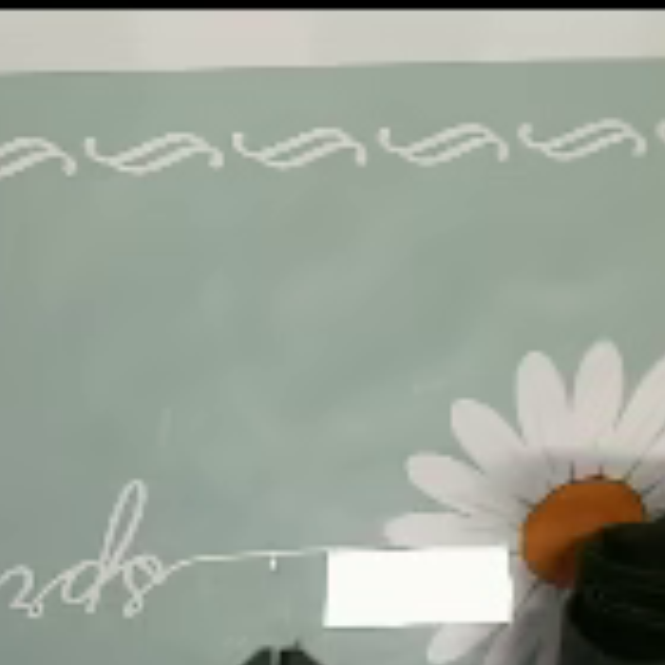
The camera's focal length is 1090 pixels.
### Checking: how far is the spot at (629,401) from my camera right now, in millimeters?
345 mm.

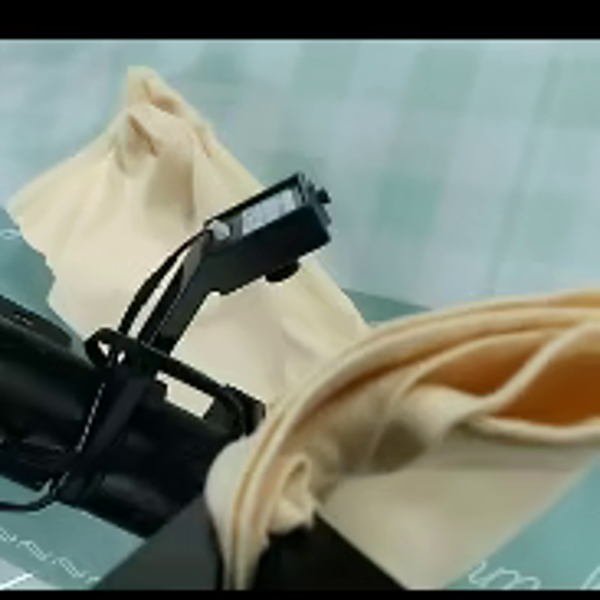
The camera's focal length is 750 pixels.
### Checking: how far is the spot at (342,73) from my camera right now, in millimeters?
508 mm.

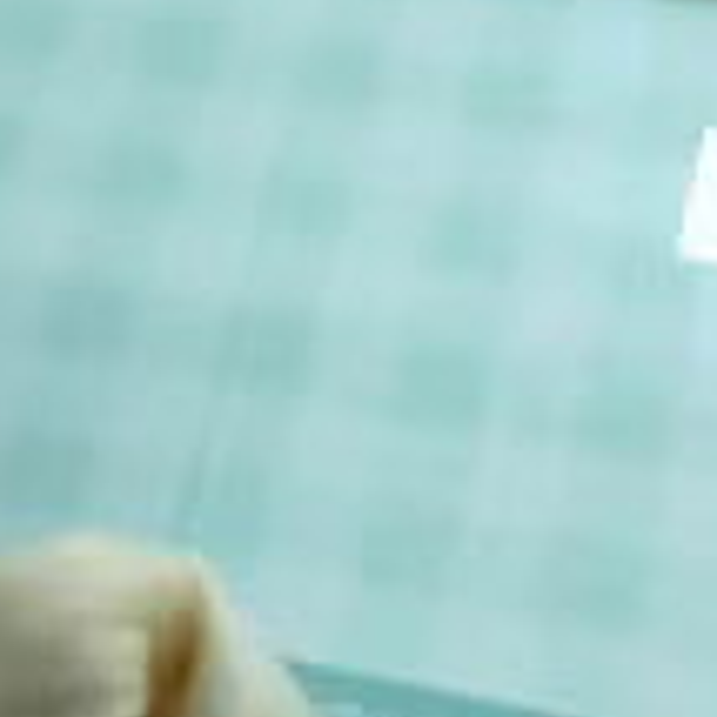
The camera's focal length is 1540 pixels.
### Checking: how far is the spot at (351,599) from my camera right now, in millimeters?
651 mm.

